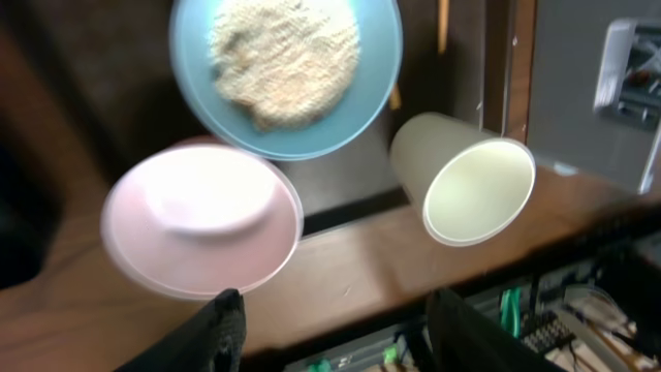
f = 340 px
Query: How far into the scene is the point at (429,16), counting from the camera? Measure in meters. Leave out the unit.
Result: 0.231
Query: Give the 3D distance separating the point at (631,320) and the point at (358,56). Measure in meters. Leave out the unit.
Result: 0.422
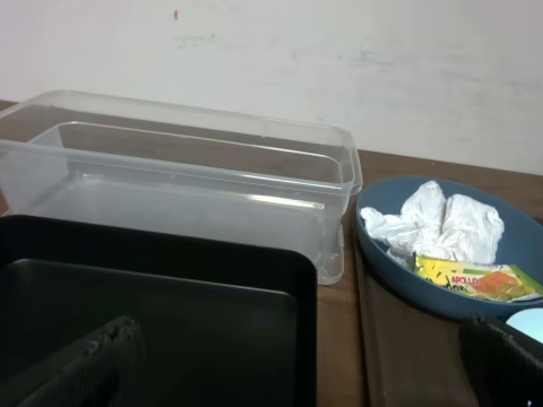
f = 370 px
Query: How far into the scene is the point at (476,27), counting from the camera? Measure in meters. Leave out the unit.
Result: 0.503
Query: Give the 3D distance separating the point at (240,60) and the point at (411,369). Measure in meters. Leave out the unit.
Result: 0.478
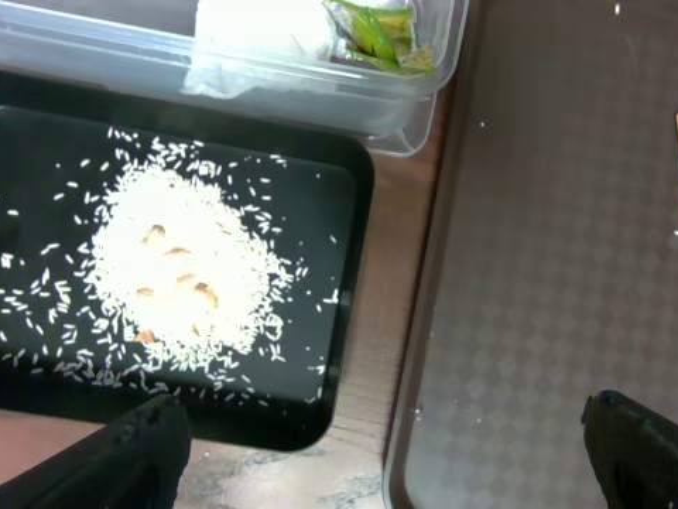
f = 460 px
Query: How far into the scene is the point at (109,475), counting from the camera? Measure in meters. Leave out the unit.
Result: 0.076
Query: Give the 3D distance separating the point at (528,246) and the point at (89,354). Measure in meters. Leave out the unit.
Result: 0.298
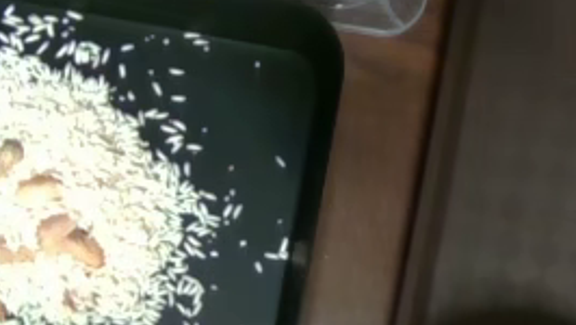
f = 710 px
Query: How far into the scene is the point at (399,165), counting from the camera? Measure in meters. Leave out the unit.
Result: 0.309
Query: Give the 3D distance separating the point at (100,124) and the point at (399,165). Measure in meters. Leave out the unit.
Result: 0.131
